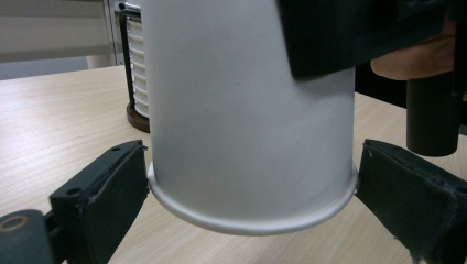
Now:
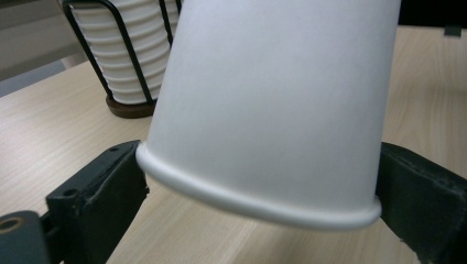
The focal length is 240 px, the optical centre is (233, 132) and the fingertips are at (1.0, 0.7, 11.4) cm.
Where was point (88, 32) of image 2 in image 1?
[133, 42]
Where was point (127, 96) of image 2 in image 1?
[147, 109]
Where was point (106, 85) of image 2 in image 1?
[132, 93]
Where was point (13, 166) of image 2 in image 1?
[16, 148]
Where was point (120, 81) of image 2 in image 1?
[145, 94]
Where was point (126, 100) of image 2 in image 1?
[145, 113]
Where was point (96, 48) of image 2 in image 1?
[135, 58]
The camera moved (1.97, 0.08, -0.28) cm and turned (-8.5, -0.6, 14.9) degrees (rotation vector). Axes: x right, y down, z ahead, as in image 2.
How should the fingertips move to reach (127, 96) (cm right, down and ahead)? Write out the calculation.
Same point in image 1: (147, 109)
Lens distortion: small, but the parallax is too slight for a reliable depth
Estimated depth ≈ 27.6 cm
Right of the camera = (x - centre x) · depth / focal length = (127 - 233) · 27.6 / 240 = -12.2 cm
Down from the camera = (y - centre y) · depth / focal length = (96 - 132) · 27.6 / 240 = -4.1 cm
Offset = (right, down, depth) - fingertips = (-12.2, -4.1, 27.6) - (1.0, 0.7, 11.4) = (-13.2, -4.8, 16.2) cm
Between the fingers? no
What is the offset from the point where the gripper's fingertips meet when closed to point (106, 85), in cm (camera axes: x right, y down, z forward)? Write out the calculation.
Same point in image 1: (132, 93)
Lens distortion: small
Without the rotation = (132, 93) rotated by (8.5, 0.6, -14.9) degrees = (121, 84)
Disparity in x = 121 - 106 = 15 px
Pixels from centre = 121 - 233 = -112 px
Depth = (focal length · move right - pixels from centre · move ahead) / disparity = (240 · 1.97 - (-112) · (-0.28)) / 15 = (472.8 - 31.36) / 15 = 441.44 / 15 = 29.4 cm
Right of the camera ≈ -15.7 cm
Down from the camera ≈ -5.8 cm
Offset = (right, down, depth) - fingertips = (-15.7, -5.8, 29.4) - (1.0, 0.7, 11.4) = (-16.7, -6.5, 18.0) cm
Between the fingers? no
